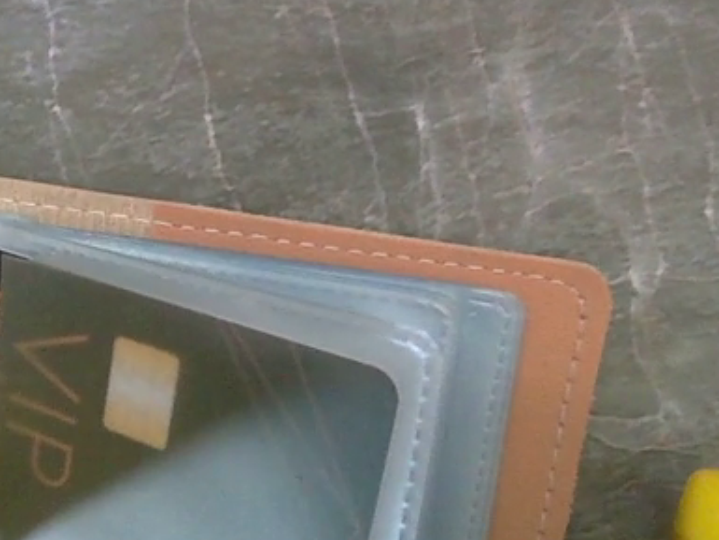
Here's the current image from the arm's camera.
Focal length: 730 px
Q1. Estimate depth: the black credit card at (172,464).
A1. The depth is 8.6cm.

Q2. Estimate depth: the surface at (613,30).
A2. The depth is 9.3cm.

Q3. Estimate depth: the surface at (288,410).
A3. The depth is 8.6cm.

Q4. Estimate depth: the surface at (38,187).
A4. The depth is 9.0cm.

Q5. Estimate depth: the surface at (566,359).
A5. The depth is 10.0cm.

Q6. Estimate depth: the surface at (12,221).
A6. The depth is 8.8cm.

